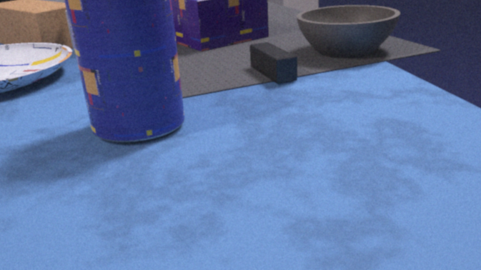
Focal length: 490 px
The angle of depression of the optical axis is 23°.
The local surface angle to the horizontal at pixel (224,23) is 90°.
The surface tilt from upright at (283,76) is 0°.
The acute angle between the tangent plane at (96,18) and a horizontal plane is 90°.
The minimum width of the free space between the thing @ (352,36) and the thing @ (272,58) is 0.042 m.
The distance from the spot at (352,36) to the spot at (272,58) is 0.097 m.
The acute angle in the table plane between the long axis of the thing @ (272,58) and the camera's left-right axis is 70°.
